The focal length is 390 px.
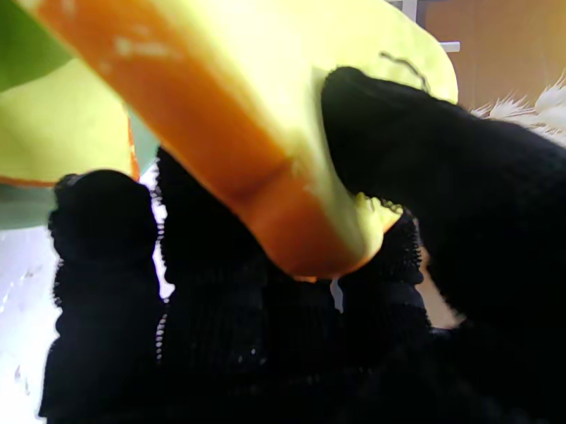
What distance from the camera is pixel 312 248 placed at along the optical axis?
3.29 inches

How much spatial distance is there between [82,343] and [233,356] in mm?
35

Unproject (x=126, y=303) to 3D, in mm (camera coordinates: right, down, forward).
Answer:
(-37, 22, 93)

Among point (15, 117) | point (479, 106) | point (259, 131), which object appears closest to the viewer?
point (259, 131)

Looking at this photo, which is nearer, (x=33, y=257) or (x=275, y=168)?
(x=275, y=168)

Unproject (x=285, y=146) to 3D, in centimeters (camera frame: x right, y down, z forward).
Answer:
(0.1, -1.2, 7.2)

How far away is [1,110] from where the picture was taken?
0.398 ft

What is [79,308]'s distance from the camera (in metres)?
0.091

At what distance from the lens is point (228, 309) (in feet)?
0.289

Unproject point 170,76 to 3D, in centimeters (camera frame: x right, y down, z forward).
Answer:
(-1.9, -2.3, 6.5)

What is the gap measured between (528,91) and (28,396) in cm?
67.4

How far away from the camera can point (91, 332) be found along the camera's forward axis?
0.089 metres

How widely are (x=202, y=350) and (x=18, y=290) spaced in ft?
0.378

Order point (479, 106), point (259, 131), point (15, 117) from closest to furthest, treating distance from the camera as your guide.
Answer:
point (259, 131)
point (15, 117)
point (479, 106)

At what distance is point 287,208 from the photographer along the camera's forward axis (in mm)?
78

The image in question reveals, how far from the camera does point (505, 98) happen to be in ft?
1.886

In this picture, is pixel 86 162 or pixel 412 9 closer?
pixel 86 162

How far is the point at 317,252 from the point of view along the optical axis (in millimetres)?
84

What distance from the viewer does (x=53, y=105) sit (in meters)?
0.138

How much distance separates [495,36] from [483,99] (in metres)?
0.136

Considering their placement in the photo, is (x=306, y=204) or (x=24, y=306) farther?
(x=24, y=306)

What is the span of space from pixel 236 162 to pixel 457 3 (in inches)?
31.07

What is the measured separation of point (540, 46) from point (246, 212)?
2.321 feet
